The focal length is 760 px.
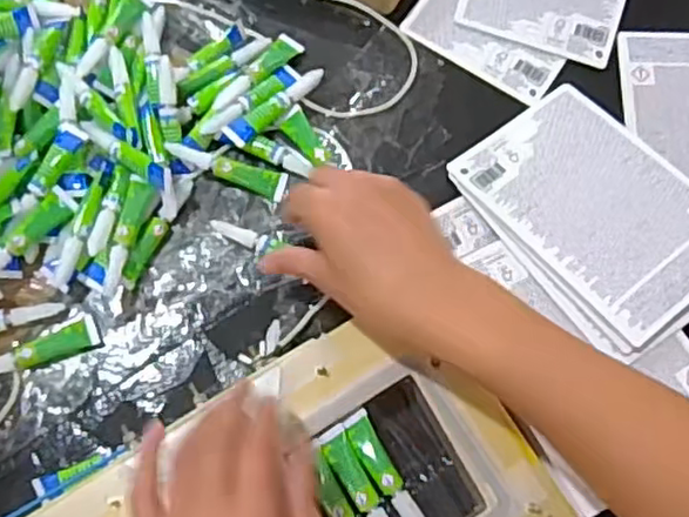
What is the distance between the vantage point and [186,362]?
0.49 m

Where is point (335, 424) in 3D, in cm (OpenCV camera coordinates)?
(-0.5, 9.6, 43.9)

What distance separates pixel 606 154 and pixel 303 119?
8.13 inches

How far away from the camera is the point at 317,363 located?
17.64 inches

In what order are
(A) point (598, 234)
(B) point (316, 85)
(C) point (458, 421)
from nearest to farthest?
(C) point (458, 421), (A) point (598, 234), (B) point (316, 85)

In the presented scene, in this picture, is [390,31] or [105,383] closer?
[105,383]

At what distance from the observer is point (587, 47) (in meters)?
0.55

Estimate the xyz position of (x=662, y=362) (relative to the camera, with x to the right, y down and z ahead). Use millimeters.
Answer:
(192, 63, 454)

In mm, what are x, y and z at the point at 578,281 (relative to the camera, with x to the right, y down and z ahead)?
(144, 14, 467)

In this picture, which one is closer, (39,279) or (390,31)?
(39,279)

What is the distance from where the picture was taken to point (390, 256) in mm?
389

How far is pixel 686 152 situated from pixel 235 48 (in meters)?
0.32

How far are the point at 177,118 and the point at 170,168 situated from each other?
3.5cm

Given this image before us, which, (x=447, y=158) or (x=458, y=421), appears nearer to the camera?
(x=458, y=421)

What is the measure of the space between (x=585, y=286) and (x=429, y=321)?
0.13 metres

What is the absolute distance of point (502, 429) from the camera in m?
0.43

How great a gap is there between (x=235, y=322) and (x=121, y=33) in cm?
21.6

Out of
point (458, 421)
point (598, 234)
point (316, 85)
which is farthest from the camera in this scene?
point (316, 85)

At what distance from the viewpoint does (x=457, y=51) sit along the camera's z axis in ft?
1.80

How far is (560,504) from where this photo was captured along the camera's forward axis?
42.3cm

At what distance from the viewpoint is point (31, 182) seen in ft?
1.58

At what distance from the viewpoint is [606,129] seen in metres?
0.52

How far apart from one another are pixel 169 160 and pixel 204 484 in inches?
9.13
